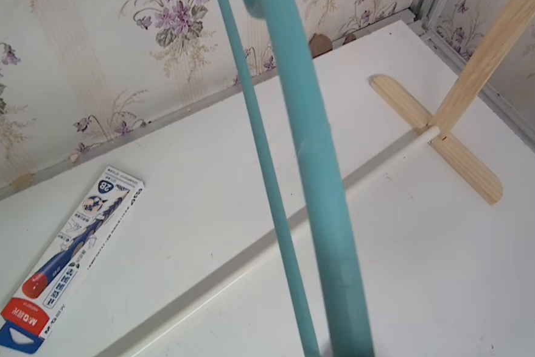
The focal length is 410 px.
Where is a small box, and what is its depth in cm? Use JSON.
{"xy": [31, 312], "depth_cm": 40.5}
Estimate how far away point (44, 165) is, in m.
0.519
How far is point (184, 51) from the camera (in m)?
0.522
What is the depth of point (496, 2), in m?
0.626
